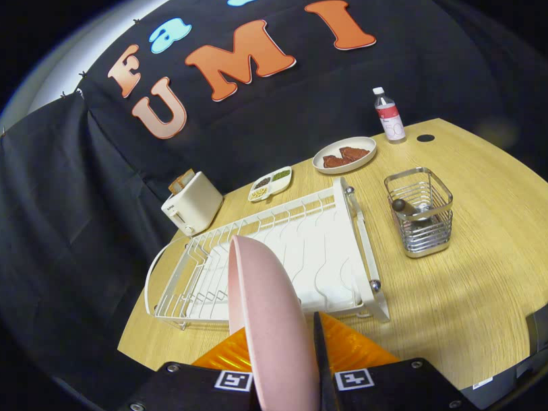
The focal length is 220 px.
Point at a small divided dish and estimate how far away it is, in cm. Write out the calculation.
Location: (271, 183)
Endpoints: (248, 195), (293, 174)
Size in the image = sqrt((293 - 248)**2 + (195 - 174)**2) = 50 px
Physical size ~ 16.1 cm
Depth = focal length * physical size / size in the image = 220 * 16.1 / 50 = 70.8 cm
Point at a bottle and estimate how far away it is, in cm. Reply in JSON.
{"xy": [389, 114], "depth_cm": 47.8}
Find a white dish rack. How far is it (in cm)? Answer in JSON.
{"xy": [321, 248], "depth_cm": 36.9}
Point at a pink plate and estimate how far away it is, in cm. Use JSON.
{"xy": [269, 323], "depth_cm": 8.8}
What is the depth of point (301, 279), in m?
0.343
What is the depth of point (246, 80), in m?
0.606
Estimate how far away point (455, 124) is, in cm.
58.2
